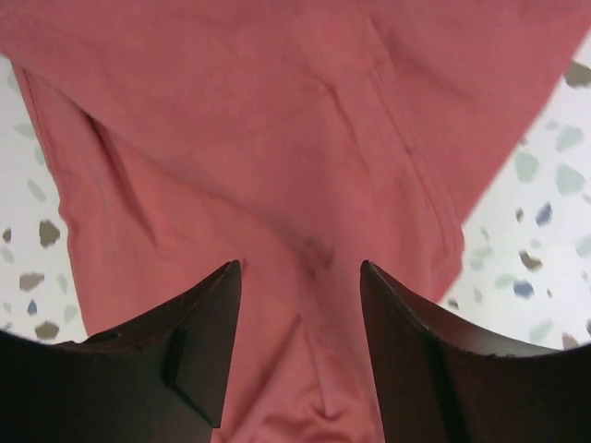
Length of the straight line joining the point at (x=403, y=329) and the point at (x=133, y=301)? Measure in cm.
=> Roughly 23.1 cm
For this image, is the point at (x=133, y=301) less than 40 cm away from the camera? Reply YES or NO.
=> YES
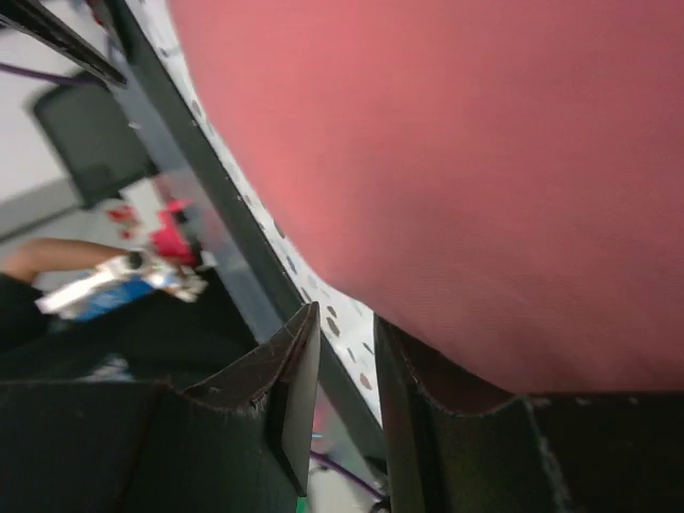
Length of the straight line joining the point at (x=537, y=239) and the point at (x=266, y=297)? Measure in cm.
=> Roughly 36.6 cm
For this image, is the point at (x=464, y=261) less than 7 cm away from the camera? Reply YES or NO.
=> NO
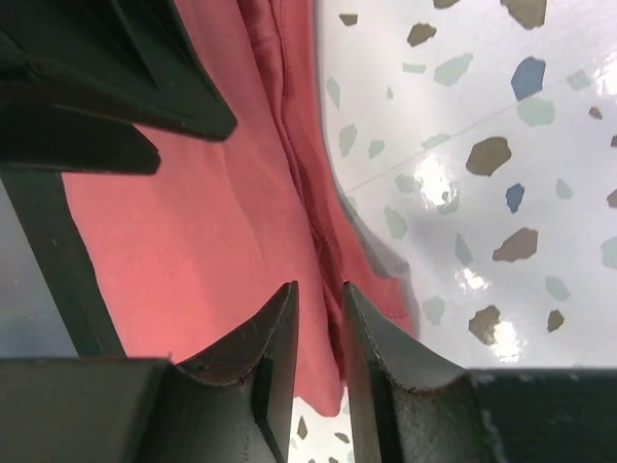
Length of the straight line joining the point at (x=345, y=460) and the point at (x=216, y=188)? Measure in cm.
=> Roughly 18.6 cm
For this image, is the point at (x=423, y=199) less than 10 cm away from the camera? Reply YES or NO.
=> NO
